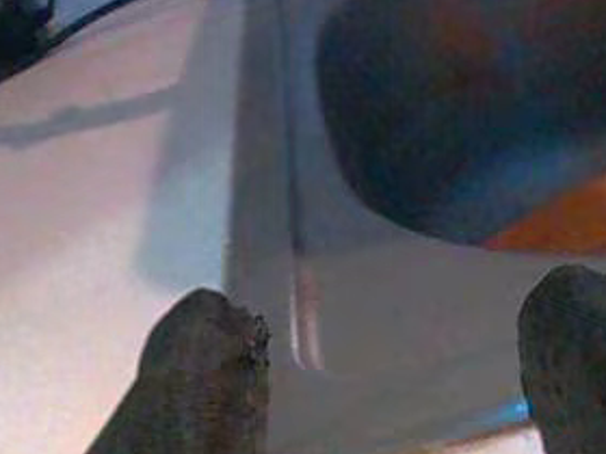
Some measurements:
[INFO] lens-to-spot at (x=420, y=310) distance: 20 cm
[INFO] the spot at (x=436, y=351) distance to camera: 19 cm
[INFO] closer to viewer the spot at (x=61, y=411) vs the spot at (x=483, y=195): the spot at (x=61, y=411)
